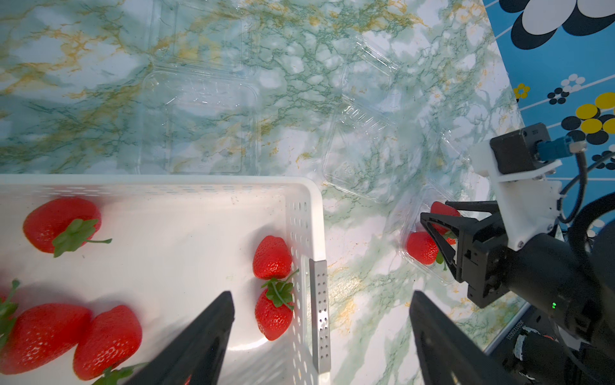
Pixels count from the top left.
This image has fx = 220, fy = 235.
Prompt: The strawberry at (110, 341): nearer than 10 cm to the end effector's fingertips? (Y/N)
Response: N.

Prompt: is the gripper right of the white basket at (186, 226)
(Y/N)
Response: Y.

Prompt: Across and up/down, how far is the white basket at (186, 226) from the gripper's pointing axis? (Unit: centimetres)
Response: Left: 13.2 cm; down: 4.8 cm.

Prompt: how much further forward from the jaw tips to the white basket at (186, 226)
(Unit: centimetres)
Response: Roughly 11.2 cm.

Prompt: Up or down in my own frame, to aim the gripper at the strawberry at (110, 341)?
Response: Down.

